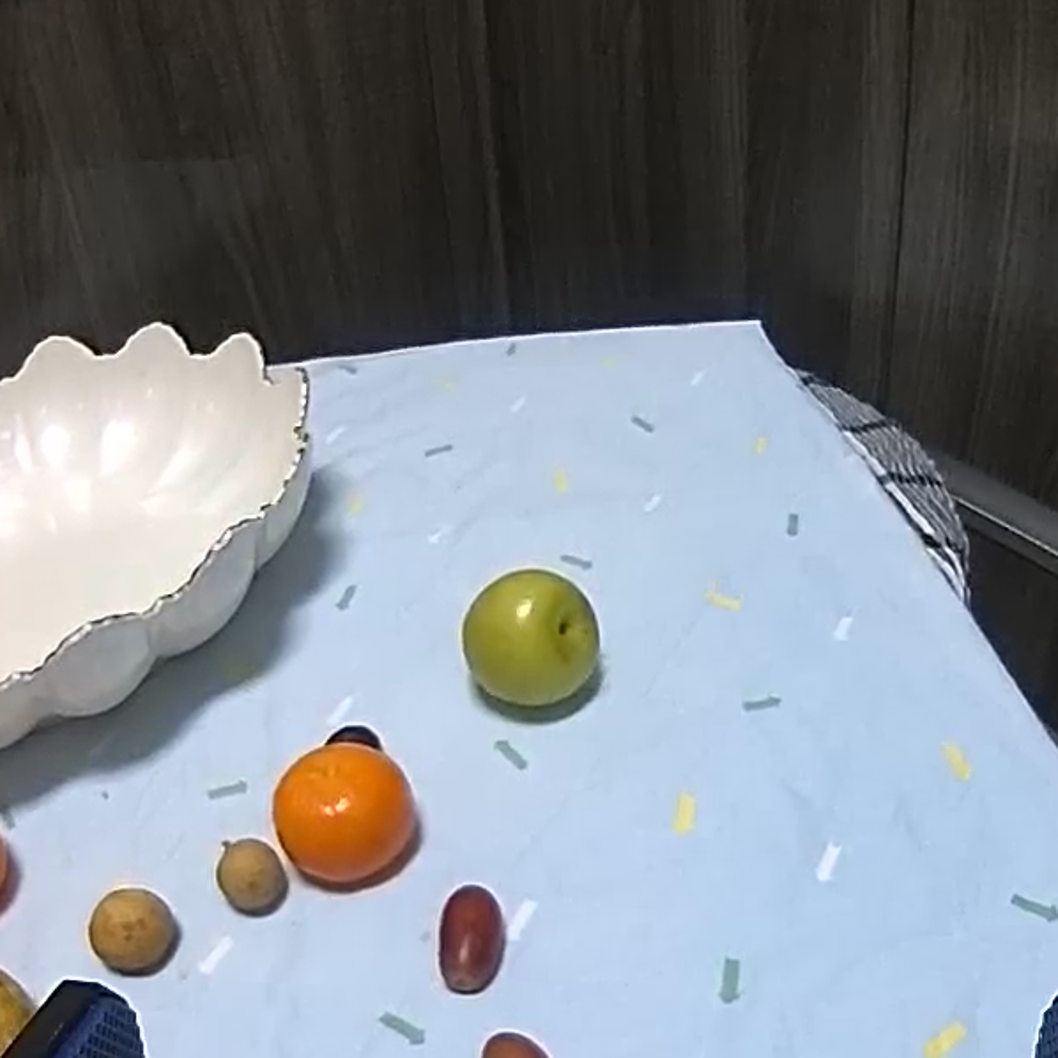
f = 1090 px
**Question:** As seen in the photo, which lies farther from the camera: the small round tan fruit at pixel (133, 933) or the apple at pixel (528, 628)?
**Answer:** That would be the apple.

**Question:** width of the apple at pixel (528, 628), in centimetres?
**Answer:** I'd say 4.7 cm.

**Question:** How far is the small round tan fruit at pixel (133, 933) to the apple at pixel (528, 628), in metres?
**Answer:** About 0.164 m apart.

